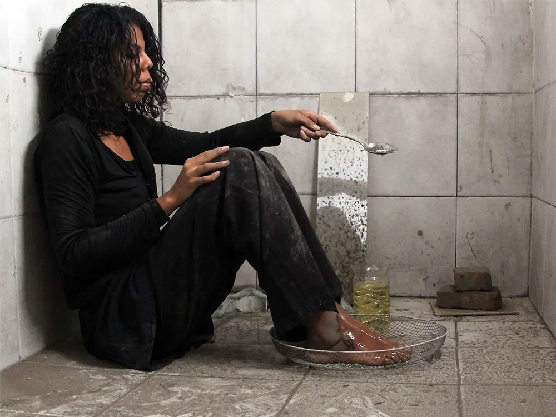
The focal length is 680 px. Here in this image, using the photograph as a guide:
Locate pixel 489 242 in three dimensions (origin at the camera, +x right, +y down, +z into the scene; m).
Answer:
(0.91, 0.14, 2.94)

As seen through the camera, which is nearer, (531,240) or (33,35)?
(33,35)

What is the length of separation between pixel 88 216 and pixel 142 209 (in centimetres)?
16

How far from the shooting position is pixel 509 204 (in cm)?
291

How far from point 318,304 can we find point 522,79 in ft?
5.12

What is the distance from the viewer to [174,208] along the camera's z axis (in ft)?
6.39

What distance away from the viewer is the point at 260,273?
1912mm

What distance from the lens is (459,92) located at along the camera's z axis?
2.91 m

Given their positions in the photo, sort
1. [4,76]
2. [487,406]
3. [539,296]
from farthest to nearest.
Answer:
[539,296] → [4,76] → [487,406]

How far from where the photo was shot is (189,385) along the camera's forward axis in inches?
72.3

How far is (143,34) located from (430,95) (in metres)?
1.29

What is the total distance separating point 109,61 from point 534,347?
1.61 m

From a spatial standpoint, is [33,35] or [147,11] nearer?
[33,35]

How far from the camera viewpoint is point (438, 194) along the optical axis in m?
2.95

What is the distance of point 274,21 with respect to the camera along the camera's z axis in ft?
9.83

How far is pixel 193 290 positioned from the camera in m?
1.95

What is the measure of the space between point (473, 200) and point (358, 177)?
502 millimetres

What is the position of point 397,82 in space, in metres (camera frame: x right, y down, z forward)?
(0.51, -0.54, 2.94)

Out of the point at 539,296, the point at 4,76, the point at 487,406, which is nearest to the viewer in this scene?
the point at 487,406

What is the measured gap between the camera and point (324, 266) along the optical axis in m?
1.97

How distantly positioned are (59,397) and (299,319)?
0.66 meters

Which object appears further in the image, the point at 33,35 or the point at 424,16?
the point at 424,16

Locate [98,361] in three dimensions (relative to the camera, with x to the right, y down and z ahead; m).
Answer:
(-0.54, 0.46, 2.07)
